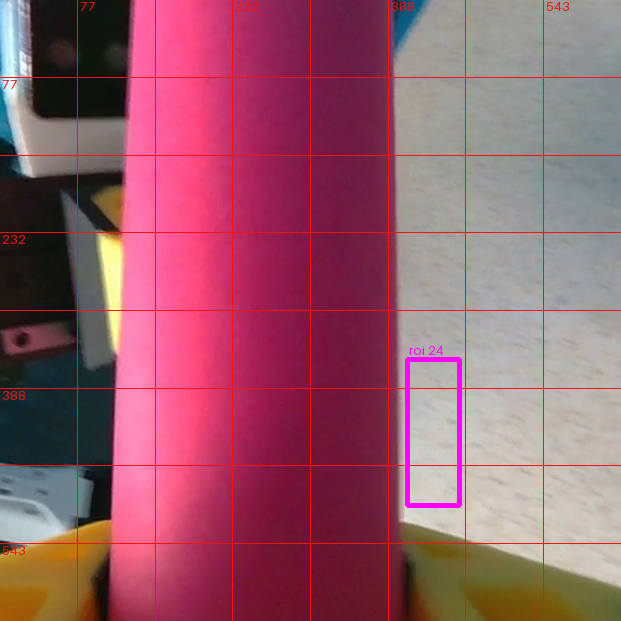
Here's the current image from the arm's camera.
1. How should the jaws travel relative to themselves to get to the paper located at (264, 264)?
Right: 0.0 inches, up: 1.9 inches, back: 0.2 inches
